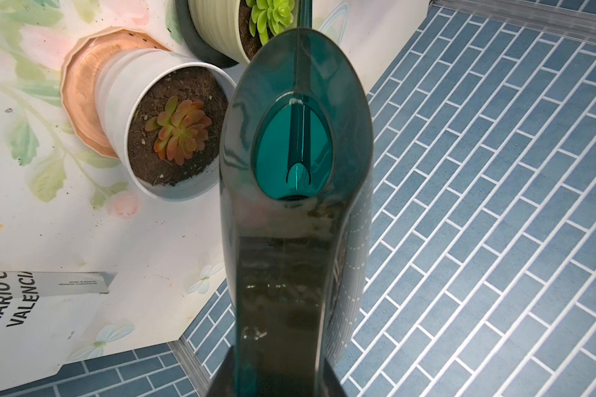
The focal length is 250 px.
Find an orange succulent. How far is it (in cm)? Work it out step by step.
Pixel: (182, 120)
Edge pixels: (153, 147), (203, 111)
Apparent size = sqrt((203 - 153)^2 + (147 - 111)^2) = 62 px
Real size ≈ 5.9 cm
Distance = focal length * real size / apparent size = 250 * 5.9 / 62 = 23.8 cm
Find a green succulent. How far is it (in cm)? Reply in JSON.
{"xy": [273, 5], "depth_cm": 25.9}
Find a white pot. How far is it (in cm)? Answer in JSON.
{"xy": [135, 68], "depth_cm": 21.2}
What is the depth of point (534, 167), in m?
0.558
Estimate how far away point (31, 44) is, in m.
0.223
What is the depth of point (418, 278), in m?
0.581
